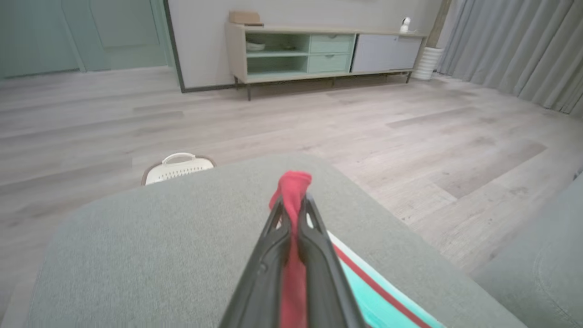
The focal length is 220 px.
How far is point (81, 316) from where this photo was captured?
22.5cm

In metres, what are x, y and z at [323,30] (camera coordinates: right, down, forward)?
(0.248, -1.194, 1.743)

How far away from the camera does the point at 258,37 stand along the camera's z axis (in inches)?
70.60

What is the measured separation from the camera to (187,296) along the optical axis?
24.0 cm

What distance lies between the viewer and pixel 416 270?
0.928 feet

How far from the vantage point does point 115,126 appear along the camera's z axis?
1.34 meters

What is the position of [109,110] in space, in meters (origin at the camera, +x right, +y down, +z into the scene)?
(-1.279, -0.505, 1.529)

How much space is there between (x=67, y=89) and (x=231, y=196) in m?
2.48

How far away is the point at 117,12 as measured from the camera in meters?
2.08

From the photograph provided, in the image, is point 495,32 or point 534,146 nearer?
point 534,146

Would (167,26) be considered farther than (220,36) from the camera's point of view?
No

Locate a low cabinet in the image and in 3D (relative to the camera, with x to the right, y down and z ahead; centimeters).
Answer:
[319, 50], at (22.2, -108.2, 183.4)

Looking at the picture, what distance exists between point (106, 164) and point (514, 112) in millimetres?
3192

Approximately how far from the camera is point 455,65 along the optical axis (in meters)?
3.01

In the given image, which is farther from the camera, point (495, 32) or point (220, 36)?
point (495, 32)

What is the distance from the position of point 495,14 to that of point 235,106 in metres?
3.24

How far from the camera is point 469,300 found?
0.843 feet

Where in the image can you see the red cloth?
[294, 191]

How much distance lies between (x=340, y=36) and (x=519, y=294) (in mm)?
2049
